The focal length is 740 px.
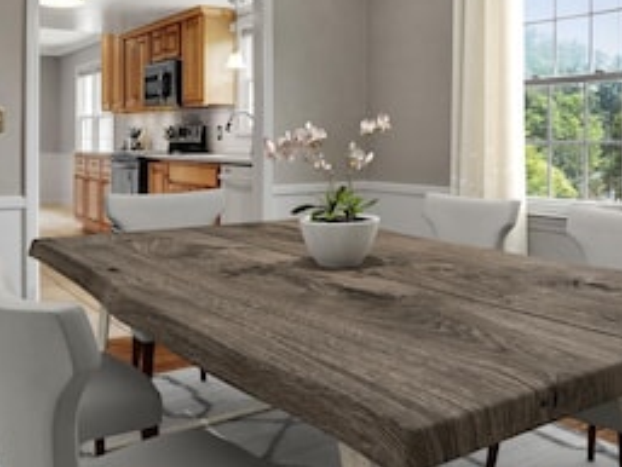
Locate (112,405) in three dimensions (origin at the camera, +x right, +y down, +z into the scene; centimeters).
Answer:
(-51, 43, 204)

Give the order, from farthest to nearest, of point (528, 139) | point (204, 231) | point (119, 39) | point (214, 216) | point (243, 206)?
point (119, 39), point (243, 206), point (528, 139), point (214, 216), point (204, 231)

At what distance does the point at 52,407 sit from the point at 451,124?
11.1 ft

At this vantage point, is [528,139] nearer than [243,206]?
Yes

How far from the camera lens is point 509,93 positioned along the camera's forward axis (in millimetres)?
3730

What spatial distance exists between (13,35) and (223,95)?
3871 millimetres

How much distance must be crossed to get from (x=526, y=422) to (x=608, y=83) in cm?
284

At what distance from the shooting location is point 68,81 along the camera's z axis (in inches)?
469

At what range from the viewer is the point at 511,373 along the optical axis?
1.12 meters

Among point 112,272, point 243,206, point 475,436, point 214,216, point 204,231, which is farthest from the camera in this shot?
point 243,206

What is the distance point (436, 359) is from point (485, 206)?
5.33ft

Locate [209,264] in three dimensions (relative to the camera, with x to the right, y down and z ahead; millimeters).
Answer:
(-272, 77, 2072)

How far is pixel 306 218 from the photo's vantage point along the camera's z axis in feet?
6.76

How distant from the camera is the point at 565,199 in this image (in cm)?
373

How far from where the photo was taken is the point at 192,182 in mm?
6873

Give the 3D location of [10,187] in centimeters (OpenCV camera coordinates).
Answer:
(-147, -24, 376)

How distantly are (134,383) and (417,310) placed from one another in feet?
3.11

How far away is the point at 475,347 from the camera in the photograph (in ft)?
4.15

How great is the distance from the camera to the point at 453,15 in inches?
158

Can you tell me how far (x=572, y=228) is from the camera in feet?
7.85

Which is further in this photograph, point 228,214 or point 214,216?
point 228,214

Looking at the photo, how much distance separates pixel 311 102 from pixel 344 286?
301cm

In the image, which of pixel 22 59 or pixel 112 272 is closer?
pixel 112 272
